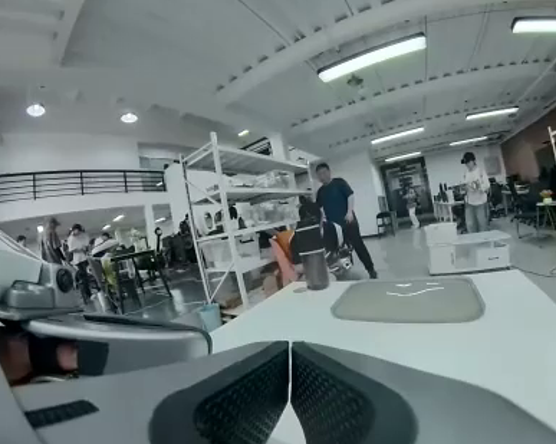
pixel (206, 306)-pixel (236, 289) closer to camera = pixel (206, 306)
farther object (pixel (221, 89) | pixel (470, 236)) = pixel (221, 89)
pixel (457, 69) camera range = 2.4 metres
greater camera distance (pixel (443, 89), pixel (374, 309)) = pixel (443, 89)
